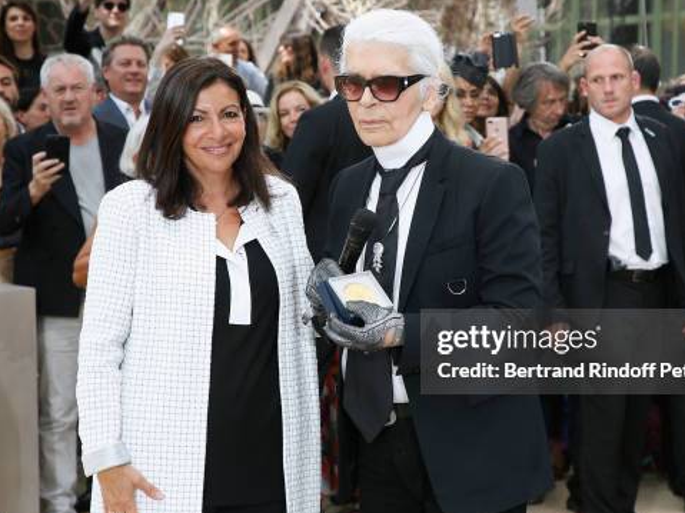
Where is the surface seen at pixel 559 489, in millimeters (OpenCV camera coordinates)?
(1222, 1310, 6933)

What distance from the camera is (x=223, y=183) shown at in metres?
3.25

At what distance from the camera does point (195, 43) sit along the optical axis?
1571 cm

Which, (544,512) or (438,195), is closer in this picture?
(438,195)

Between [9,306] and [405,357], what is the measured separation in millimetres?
3028

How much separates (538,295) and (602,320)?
9.14ft

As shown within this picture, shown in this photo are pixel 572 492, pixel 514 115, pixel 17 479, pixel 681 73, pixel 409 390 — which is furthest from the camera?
pixel 681 73

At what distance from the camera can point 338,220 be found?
3.29 m

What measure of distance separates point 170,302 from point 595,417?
3.20 meters

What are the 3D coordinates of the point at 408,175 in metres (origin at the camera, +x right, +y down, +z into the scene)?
(0.17, -0.21, 3.14)

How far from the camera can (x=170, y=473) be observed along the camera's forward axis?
9.97 ft

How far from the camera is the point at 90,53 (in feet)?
29.9

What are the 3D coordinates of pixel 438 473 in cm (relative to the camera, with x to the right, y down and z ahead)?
(23, 53, 302)

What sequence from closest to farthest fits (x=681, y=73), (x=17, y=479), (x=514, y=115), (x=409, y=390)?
1. (x=409, y=390)
2. (x=17, y=479)
3. (x=514, y=115)
4. (x=681, y=73)

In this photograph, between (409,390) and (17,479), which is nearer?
(409,390)

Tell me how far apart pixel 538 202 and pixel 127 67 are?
2.91m

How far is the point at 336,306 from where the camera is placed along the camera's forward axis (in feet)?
9.23

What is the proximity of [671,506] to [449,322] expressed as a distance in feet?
13.4

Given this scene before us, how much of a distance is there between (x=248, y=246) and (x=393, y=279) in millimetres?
398

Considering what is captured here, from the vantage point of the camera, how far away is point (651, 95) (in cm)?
683

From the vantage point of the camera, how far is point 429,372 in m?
3.00

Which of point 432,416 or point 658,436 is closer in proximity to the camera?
point 432,416

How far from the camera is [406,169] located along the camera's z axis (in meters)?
3.13
